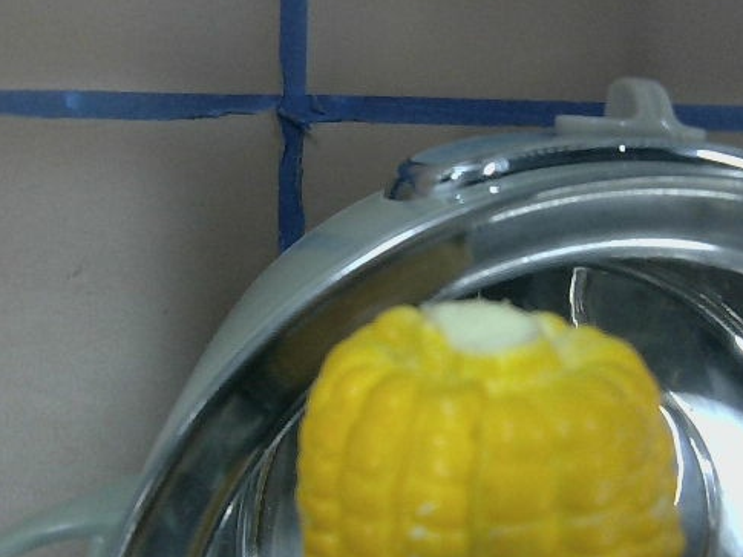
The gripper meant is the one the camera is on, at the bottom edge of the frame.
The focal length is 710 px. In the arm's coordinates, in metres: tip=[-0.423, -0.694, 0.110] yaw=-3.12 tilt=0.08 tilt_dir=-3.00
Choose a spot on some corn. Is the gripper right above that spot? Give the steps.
Corn: at (487, 472)
Where the gripper would land: (406, 407)
Gap right in the image ≈ -0.003 m
Gap up in the image ≈ 0.036 m, ignoring height (the point only appears below the landing spot because of the viewpoint)
Image right, in the arm's axes = (cos(yaw), sin(yaw)) = (cos(-3.12), sin(-3.12)) = (-1.000, -0.022)
Image up, in the arm's axes = (-sin(yaw), cos(yaw)) = (0.022, -1.000)
Move = gap right * image right + gap up * image up = -0.003 * (-1.000, -0.022) + 0.036 * (0.022, -1.000) = (0.004, -0.036) m
New position = tip + move = (-0.423, -0.694) + (0.004, -0.036) = (-0.419, -0.730) m
Distance to move = sqrt(0.004^2 + (-0.036)^2) = 0.036 m
Lined up (within 0.02 m)? 0.036 >= 0.02, so no
